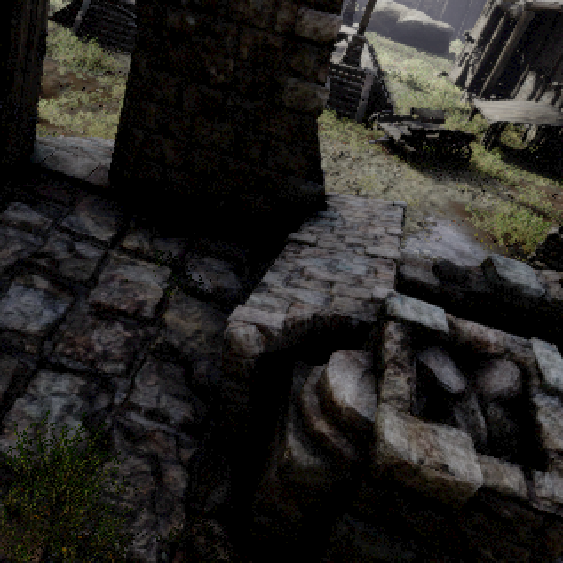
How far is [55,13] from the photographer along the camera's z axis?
2116cm

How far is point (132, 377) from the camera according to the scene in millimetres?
6090

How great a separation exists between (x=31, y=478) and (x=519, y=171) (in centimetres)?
2100

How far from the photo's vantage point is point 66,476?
4.79 metres

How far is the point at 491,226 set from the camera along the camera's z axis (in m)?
16.8

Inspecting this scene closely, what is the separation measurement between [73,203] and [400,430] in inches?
237

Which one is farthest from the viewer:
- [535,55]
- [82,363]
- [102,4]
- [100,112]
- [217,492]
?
[535,55]

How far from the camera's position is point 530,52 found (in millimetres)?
29082

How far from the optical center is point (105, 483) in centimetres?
510

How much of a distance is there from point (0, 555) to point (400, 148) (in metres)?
18.5

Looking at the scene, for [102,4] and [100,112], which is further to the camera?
[102,4]

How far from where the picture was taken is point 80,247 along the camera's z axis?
748cm

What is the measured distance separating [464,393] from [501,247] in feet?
40.7

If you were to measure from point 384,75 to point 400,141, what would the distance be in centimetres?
1205

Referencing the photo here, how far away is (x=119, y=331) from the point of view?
6538 millimetres

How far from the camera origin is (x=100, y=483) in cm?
508

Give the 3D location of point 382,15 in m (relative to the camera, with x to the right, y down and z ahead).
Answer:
(7.20, -19.16, 39.94)

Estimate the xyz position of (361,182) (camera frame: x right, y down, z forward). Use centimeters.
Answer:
(221, -295, 1675)

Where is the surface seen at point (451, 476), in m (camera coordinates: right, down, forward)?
(1.03, 1.18, 4.13)

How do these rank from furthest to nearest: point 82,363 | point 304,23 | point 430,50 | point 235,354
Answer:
point 430,50, point 304,23, point 82,363, point 235,354

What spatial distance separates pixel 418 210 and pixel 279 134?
30.9 feet

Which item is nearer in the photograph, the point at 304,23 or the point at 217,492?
the point at 217,492

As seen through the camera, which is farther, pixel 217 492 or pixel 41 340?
pixel 41 340
